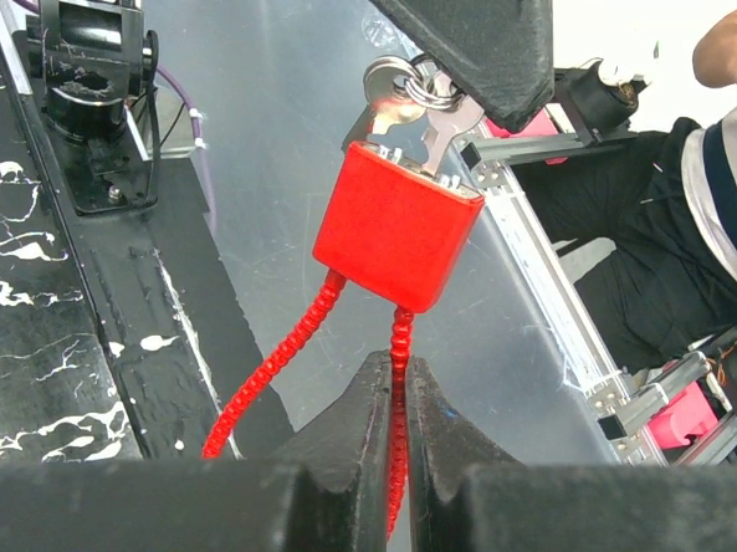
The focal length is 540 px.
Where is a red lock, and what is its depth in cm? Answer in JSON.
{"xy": [398, 220], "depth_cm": 12.8}
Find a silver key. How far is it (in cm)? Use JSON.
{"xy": [453, 121], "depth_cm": 13.0}
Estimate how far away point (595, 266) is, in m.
1.103
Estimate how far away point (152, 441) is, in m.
0.431
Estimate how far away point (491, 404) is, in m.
0.621
